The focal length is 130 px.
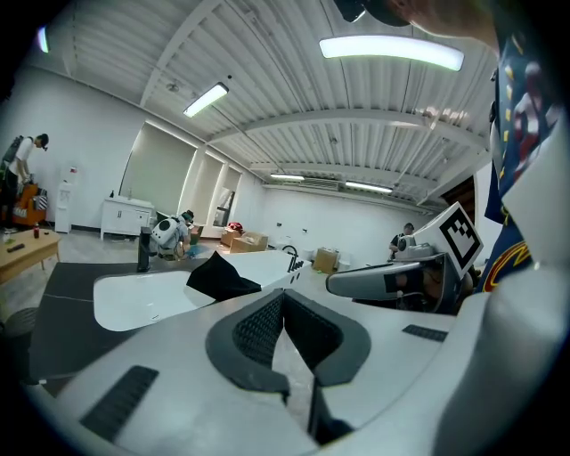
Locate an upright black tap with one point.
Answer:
[143,250]

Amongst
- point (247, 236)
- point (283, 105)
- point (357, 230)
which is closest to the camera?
point (283, 105)

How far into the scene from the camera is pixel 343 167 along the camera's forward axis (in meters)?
3.185

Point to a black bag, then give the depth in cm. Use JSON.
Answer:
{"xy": [223, 279], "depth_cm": 54.8}

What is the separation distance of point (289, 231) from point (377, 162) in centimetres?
384.1

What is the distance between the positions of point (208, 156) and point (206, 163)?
242 mm

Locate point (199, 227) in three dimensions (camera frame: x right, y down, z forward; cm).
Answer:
(-230.1, 5.8, 336.2)

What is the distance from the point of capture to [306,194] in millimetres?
5235

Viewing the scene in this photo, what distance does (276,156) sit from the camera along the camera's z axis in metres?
3.723

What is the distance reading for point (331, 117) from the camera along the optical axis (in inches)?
62.87

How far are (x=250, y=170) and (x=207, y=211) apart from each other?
2196mm

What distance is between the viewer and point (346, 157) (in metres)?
2.801

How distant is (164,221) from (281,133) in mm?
2797

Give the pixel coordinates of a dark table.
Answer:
(62, 279)

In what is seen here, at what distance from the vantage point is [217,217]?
15.248ft

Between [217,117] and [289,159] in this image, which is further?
[289,159]

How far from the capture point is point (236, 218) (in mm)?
5026

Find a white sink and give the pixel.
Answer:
[143,298]

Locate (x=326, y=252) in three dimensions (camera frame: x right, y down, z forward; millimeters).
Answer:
(1349, 836, 3992)

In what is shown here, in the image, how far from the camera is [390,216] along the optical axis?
12.730ft

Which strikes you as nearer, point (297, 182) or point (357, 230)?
point (357, 230)
